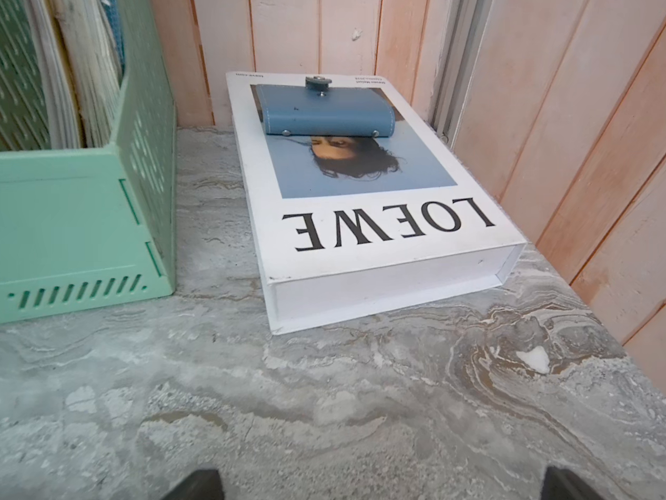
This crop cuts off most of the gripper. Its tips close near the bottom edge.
Query: alignment move for the rack at (37, 221)? Answer in a sentence.
Result: Adjust 164 millimetres to the left and 40 millimetres up.
Query: Determine whether the book at (374, 193) is within 130 millimetres of the end-effector fingertips. Reply YES or NO.
Result: NO.
Query: Tell me whether the jaws would still fall short of the rack at (37, 221) once pushed 60 millimetres along their axis. Reply YES or NO.
Result: YES.
